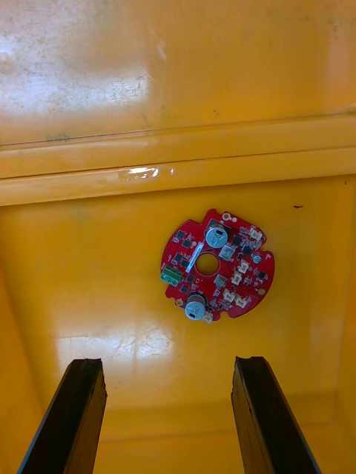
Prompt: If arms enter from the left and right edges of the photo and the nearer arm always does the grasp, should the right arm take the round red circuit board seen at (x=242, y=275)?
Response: yes

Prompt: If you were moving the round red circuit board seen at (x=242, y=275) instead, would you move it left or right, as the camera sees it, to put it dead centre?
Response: left

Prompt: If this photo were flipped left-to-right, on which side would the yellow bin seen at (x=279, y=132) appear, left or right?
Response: left

